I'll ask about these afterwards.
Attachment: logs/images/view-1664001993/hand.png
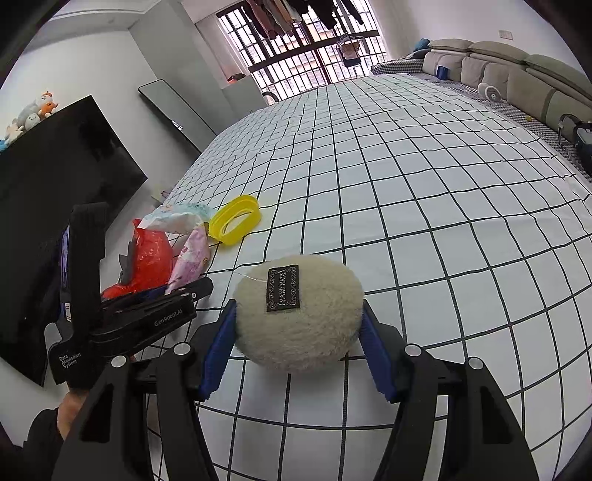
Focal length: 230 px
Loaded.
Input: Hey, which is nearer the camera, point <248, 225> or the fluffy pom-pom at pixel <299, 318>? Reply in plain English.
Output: The fluffy pom-pom at pixel <299, 318> sits closer.
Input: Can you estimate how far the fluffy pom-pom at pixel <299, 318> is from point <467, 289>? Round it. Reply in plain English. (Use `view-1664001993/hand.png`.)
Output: About 12 centimeters, straight-line.
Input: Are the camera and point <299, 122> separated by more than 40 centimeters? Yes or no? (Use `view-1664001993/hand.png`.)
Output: Yes.
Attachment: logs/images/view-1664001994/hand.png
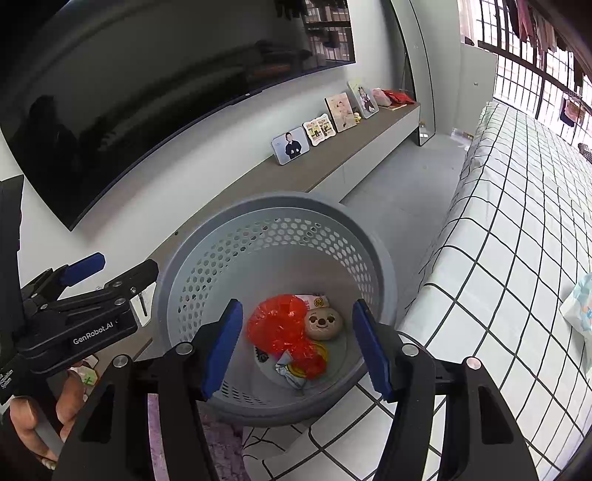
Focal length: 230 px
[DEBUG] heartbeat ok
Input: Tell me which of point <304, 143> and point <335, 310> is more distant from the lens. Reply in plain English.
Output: Point <304, 143> is deeper.
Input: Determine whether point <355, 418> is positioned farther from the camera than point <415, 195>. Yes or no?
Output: No.
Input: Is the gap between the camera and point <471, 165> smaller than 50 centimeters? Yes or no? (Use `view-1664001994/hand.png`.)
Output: Yes.
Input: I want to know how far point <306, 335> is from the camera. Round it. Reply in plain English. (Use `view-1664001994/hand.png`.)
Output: Roughly 39 centimeters.
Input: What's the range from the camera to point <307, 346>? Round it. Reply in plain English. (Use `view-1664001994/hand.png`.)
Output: Roughly 37 centimeters from the viewpoint.
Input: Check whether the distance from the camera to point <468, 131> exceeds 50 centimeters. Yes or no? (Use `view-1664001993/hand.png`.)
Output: No.
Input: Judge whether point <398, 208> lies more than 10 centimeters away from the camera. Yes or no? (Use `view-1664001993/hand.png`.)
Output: Yes.
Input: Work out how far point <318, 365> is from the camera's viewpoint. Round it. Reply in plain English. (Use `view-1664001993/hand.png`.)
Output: The camera is 10 centimeters from point <318, 365>.
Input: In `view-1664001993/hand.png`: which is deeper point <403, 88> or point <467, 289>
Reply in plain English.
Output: That's point <403, 88>.
